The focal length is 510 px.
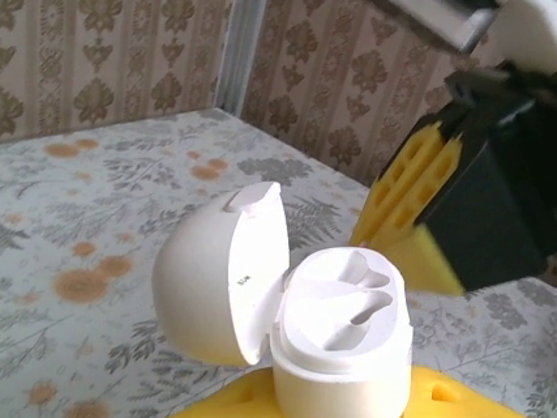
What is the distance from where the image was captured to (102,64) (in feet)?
2.525

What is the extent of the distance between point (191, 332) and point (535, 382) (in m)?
0.542

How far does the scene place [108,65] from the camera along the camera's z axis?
2.555 ft

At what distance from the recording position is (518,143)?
16.8 centimetres

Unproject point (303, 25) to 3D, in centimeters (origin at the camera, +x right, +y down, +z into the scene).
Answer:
(4.4, -31.9, 88.6)

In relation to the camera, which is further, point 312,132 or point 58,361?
point 312,132

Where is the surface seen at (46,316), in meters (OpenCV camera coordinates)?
(-0.190, 0.089, 0.438)

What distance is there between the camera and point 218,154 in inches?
31.00

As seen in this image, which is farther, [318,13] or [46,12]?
[318,13]

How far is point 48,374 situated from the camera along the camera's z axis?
1.285ft

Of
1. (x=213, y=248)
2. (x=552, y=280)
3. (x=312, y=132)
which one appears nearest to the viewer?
(x=213, y=248)

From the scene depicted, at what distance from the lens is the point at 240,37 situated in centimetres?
94.3

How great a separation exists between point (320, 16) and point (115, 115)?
37.4cm

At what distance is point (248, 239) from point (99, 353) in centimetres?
38.6

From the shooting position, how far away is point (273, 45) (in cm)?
93.5

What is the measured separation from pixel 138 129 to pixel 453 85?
2.124 ft

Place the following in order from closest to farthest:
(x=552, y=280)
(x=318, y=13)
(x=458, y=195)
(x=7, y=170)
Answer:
(x=458, y=195) → (x=7, y=170) → (x=552, y=280) → (x=318, y=13)

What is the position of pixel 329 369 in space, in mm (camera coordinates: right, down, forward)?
(7, 21, 65)

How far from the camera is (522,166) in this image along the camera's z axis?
17.1 centimetres

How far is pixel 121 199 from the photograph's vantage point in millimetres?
618

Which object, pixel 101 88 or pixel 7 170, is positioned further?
pixel 101 88

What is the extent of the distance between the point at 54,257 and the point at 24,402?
0.542 ft

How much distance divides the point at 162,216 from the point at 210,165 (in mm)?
163
